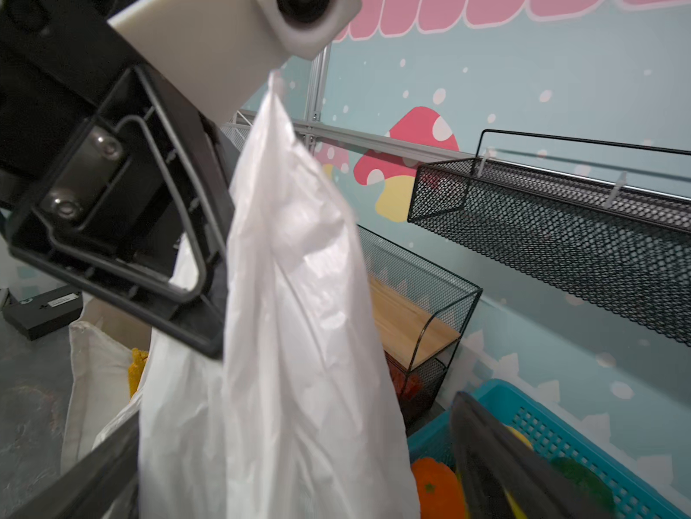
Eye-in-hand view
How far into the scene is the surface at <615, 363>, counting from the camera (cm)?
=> The camera is separated from the surface at <615, 363> by 45 cm.
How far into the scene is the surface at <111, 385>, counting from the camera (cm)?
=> The camera is separated from the surface at <111, 385> by 29 cm.
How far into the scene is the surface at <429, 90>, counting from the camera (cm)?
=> The camera is separated from the surface at <429, 90> by 61 cm.
